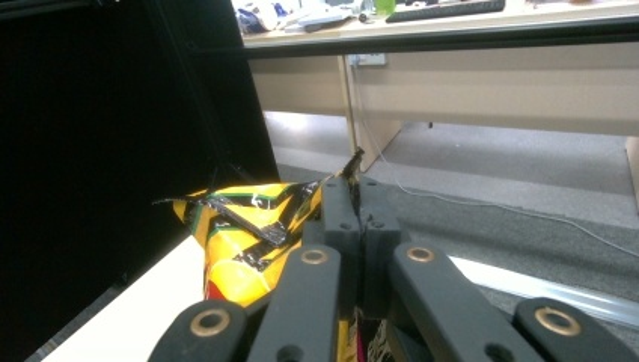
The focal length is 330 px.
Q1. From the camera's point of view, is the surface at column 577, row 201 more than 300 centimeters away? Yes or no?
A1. no

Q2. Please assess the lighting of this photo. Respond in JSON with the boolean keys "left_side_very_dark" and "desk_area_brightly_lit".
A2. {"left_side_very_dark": true, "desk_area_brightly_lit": true}

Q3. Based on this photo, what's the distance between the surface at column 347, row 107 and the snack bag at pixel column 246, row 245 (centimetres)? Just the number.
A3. 148

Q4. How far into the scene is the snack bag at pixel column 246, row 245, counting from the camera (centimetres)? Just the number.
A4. 13

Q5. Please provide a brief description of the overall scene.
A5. The photo shows a dark mechanical gripper in the foreground, with a crumpled yellow and black package at its jaws above a white surface. A large black panel occupies the left side. In the background, there is a light-coloured desk with various items on top, and a cable runs across the grey carpet.

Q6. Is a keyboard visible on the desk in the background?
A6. Yes, a keyboard is visible.

